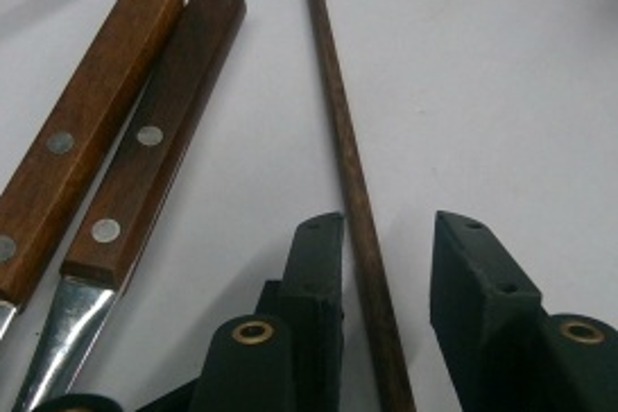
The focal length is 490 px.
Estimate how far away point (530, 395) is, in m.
0.072
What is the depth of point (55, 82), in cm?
13.4
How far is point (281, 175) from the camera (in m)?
0.132
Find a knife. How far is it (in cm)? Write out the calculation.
Position in the image: (5, 261)
Edges: (4, 193), (67, 228)
Size in the image = √((67 − 4)² + (228 − 193)²) = 72 px
Physical size ≈ 1.5 cm
Depth = focal length × physical size / size in the image = 490 × 1.5 / 72 = 10.2 cm
